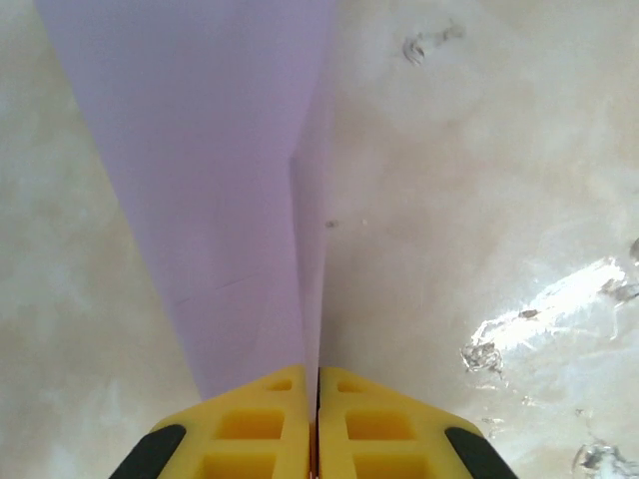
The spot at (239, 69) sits 0.10m from the camera.
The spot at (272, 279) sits 0.10m from the camera.
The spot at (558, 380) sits 0.10m from the camera.
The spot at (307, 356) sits 0.11m from the camera.
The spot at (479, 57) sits 0.09m from the camera.
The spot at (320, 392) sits 0.08m from the camera.
